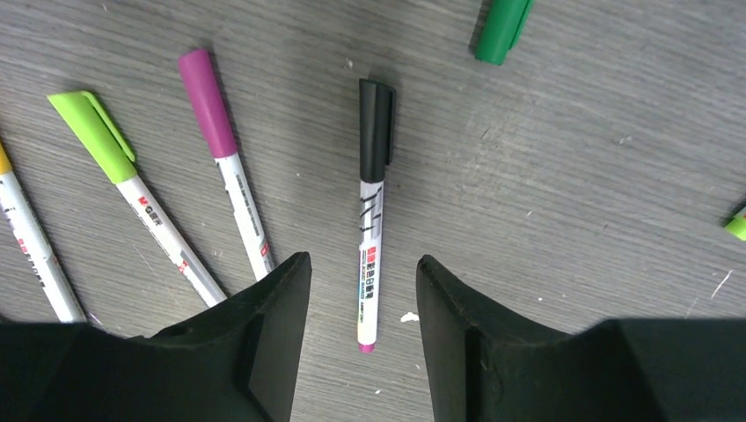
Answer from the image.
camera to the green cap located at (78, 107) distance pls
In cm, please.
About 15.4 cm.
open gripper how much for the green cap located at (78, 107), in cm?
Somewhere near 1.4 cm.
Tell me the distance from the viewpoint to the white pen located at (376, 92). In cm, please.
Estimated at 14.4 cm.
